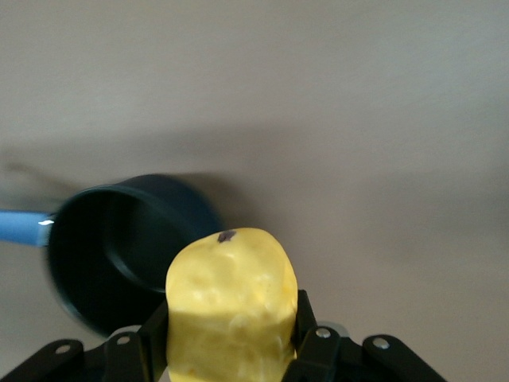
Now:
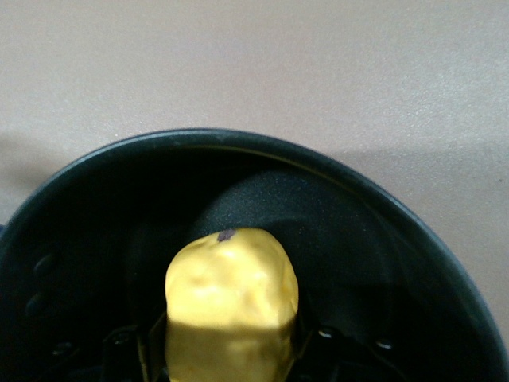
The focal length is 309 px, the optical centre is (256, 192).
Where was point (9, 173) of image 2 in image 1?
[44, 178]
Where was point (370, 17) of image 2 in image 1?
[203, 107]
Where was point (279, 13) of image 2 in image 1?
[164, 103]
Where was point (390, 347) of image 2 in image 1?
on the gripper
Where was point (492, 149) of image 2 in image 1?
[260, 167]
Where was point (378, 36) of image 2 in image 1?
[208, 115]
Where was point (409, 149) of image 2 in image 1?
[226, 167]
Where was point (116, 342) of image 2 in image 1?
on the gripper
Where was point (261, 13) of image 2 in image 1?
[155, 103]
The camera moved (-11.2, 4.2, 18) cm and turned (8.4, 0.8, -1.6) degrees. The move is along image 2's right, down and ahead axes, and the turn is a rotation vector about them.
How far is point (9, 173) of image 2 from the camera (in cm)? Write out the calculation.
Match in image 1: (44, 178)
Lens distortion: small
Without the rotation = (44, 178) rotated by (-8.4, -0.8, 1.6) degrees = (37, 217)
Disparity in y = 217 - 173 = 44 px
Pixels from centre = 217 - 192 = 25 px
Depth = (focal length * move down - pixels from centre * move ahead) / disparity = (309 * 4.2 - 25 * 18) / 44 = (1297.8 - 450) / 44 = 847.8 / 44 = 19.3 cm
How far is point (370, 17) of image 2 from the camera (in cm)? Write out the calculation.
Match in image 1: (203, 107)
Lens distortion: small
Without the rotation = (203, 107) rotated by (-8.4, -0.8, 1.6) degrees = (202, 153)
Disparity in x = 202 - 370 = -168 px
Pixels from centre = 202 - 256 = -54 px
Depth = (focal length * move right - pixels from centre * move ahead) / disparity = (309 * (-11.2) - (-54) * 18) / (-168) = (-3460.8 - (-972)) / (-168) = -2488.8 / (-168) = 14.8 cm
